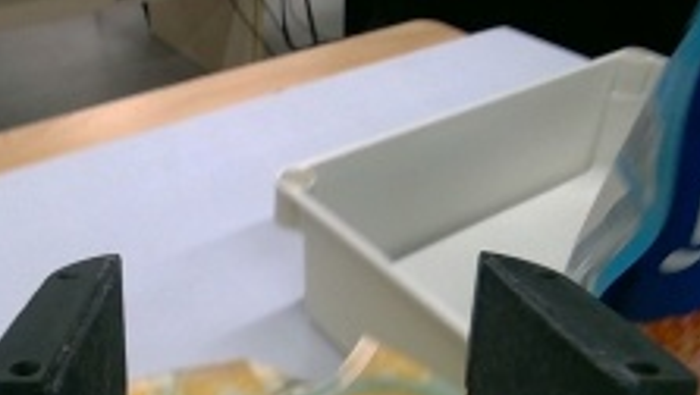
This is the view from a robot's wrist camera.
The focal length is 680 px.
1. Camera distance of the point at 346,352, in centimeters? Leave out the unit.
33.2
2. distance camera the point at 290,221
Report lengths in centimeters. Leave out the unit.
32.0
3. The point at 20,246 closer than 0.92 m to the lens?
Yes.
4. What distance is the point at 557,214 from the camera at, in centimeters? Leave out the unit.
46.7
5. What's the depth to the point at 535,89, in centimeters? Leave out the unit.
43.3
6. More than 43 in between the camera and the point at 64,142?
No.
